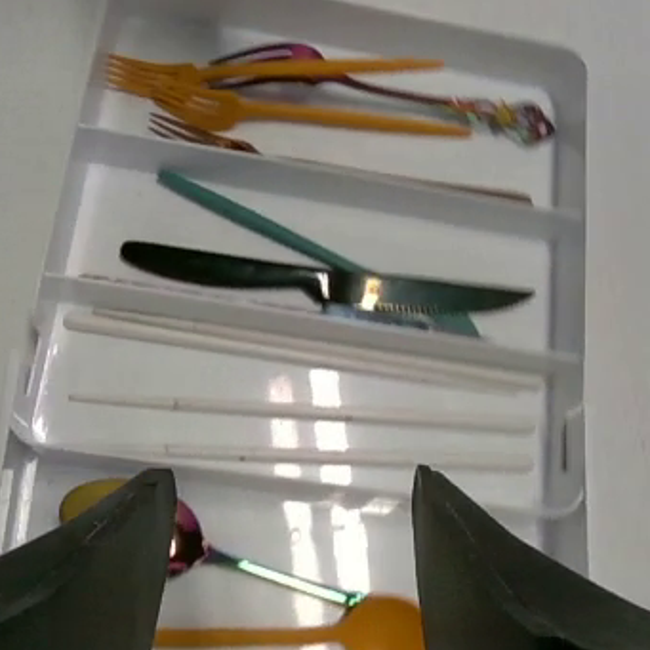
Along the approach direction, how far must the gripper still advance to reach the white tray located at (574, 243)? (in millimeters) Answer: 240 mm along the approach axis.
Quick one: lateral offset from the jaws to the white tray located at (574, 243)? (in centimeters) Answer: Just about 14.0 cm right.
